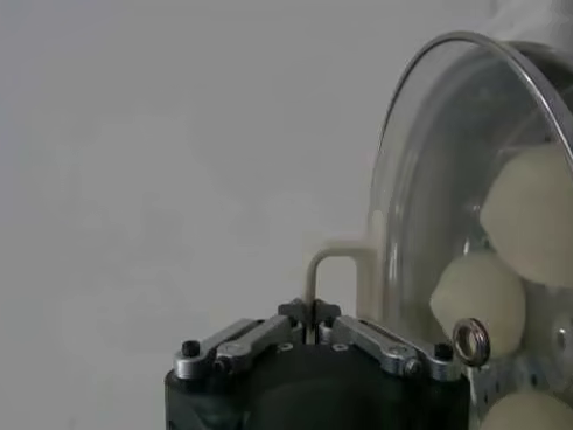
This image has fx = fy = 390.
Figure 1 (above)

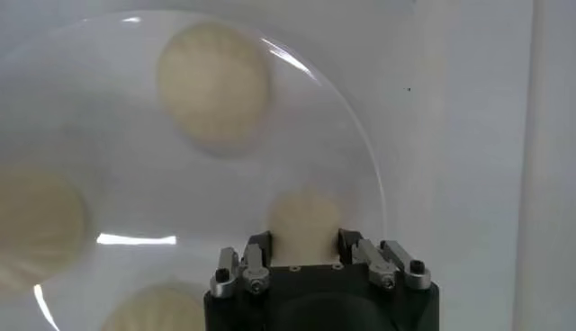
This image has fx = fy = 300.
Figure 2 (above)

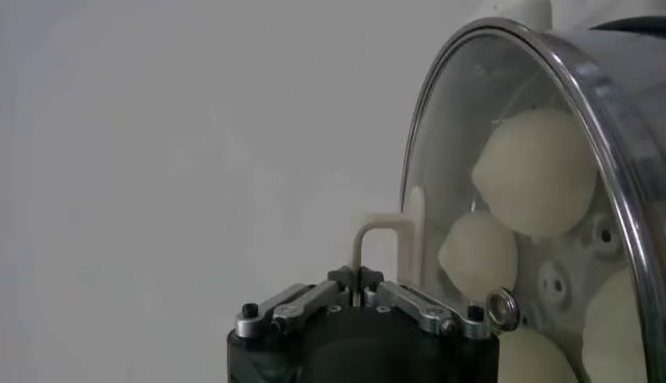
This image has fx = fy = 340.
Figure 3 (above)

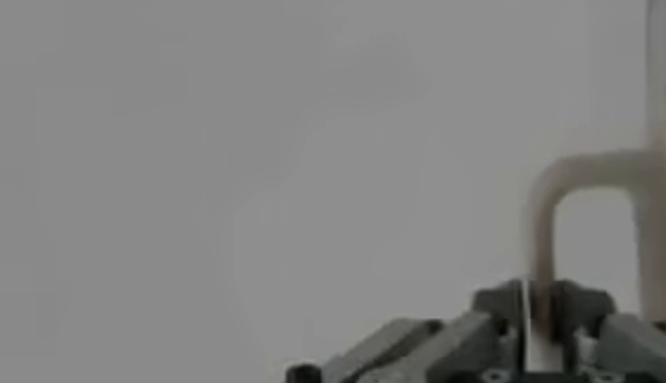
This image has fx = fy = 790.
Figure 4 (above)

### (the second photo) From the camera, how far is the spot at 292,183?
Around 24.9 cm.

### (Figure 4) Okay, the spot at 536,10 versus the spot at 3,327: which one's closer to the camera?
Going with the spot at 536,10.

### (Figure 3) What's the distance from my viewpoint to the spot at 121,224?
Looks like 54.3 cm.

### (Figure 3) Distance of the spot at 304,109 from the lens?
53.2 cm or so.

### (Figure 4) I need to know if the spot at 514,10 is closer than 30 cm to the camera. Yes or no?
no

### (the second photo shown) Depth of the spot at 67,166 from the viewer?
Depth: 20.3 cm.

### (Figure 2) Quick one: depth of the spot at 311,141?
I'd say 25.2 cm.

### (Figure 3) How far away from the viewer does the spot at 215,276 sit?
I'd say 53.9 cm.

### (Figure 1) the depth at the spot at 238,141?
I'd say 53.3 cm.

